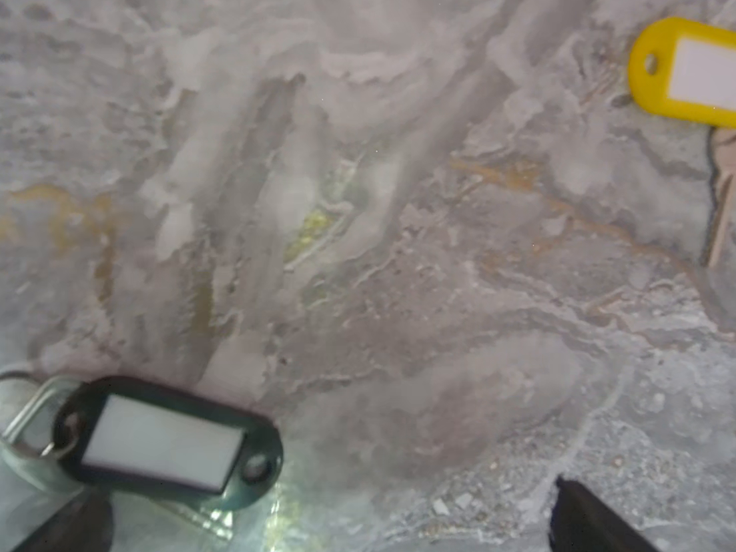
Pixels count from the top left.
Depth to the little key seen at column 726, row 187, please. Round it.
14 centimeters

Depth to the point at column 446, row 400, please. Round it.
12 centimeters

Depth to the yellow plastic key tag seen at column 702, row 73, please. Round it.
12 centimeters

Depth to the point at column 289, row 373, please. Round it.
10 centimeters

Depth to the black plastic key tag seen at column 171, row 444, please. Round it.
10 centimeters

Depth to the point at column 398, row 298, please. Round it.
11 centimeters

